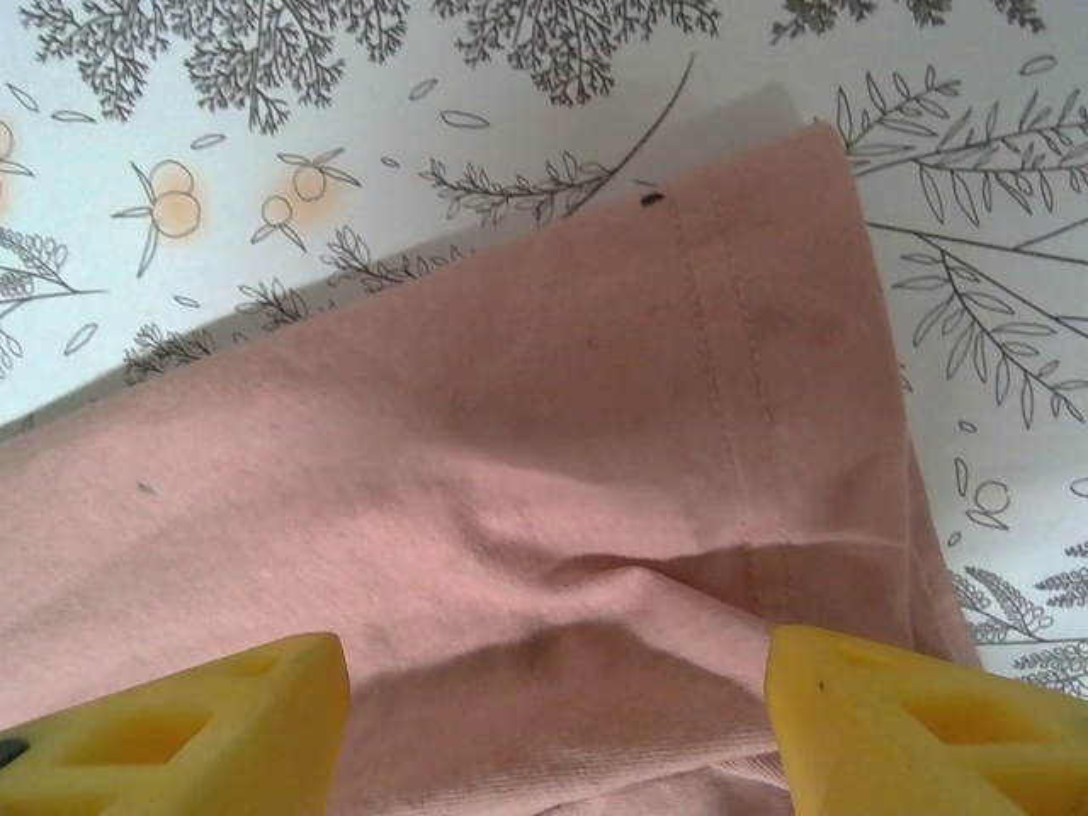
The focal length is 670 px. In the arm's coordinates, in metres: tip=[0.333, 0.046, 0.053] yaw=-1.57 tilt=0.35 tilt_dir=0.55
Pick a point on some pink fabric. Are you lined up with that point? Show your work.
Pink fabric: at (553, 471)
Going straight down, the gripper lands at: (588, 568)
Offset right in the picture ≈ -0.005 m
Offset up in the picture ≈ 0.020 m
Picture right, in the arm's axes = (cos(yaw), sin(yaw)) = (cos(-1.57), sin(-1.57)) = (0.001, -1.000)
Picture up, in the arm's axes = (-sin(yaw), cos(yaw)) = (1.000, 0.001)
Move = offset right * picture right + offset up * picture up = -0.005 * (0.001, -1.000) + 0.020 * (1.000, 0.001) = (0.020, 0.005) m
Target = tip + move = (0.333, 0.046) + (0.020, 0.005) = (0.353, 0.051) m
Length of the move = sqrt(0.020^2 + 0.005^2) = 0.021 m
Lined up (within 0.02 m)? 0.021 >= 0.02, so no
